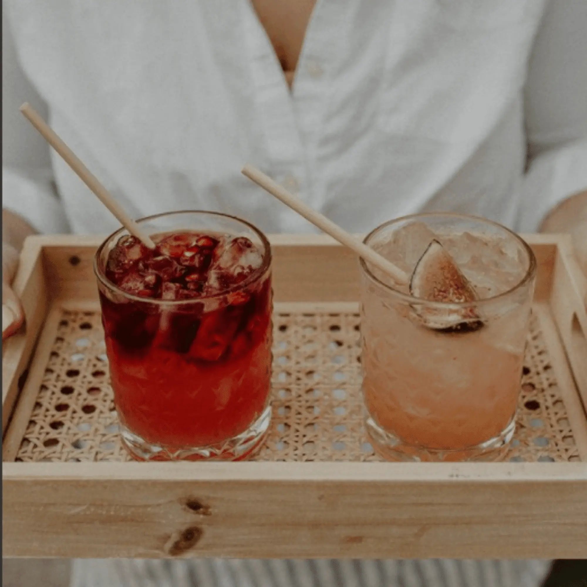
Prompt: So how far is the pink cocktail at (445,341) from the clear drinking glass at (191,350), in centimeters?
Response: About 11.7 centimeters apart.

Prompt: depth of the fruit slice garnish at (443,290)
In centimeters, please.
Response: Somewhere near 55.4 centimeters.

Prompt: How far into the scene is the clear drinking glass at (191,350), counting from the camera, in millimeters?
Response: Around 551 millimeters.

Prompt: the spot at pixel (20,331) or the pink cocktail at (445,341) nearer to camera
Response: The pink cocktail at (445,341), by the look of it.

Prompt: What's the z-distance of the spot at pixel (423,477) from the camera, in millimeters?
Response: Maybe 532 millimeters.

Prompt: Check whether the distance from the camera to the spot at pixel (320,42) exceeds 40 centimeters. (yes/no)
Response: yes

